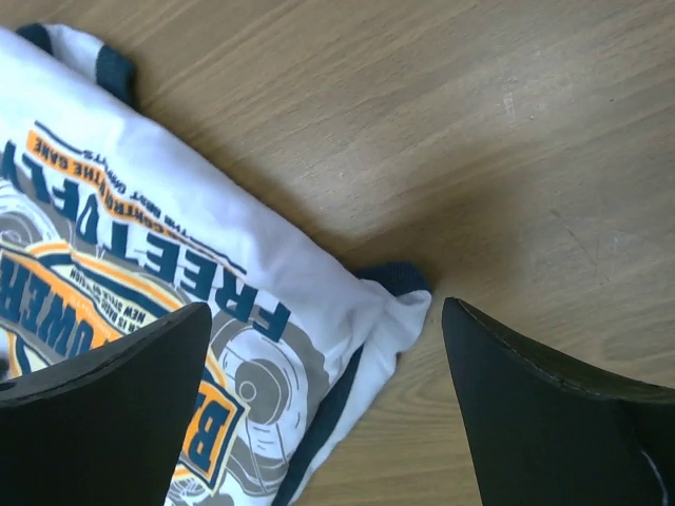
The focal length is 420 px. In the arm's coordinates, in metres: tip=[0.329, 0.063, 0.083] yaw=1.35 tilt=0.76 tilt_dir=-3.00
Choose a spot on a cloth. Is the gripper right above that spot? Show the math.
Cloth: at (122, 227)
Going straight down, the gripper lands at: (363, 278)
Error right in the image ≈ -0.118 m
Error up in the image ≈ 0.024 m
Image right, in the arm's axes = (cos(yaw), sin(yaw)) = (cos(1.35), sin(1.35)) = (0.219, 0.976)
Image up, in the arm's axes = (-sin(yaw), cos(yaw)) = (-0.976, 0.219)
Move = error right * image right + error up * image up = -0.118 * (0.219, 0.976) + 0.024 * (-0.976, 0.219) = (-0.049, -0.110) m
Goal = tip + move = (0.329, 0.063) + (-0.049, -0.110) = (0.280, -0.047) m
Length of the move = sqrt((-0.049)^2 + (-0.110)^2) = 0.120 m
Lined up (within 0.02 m)? 0.120 >= 0.02, so no
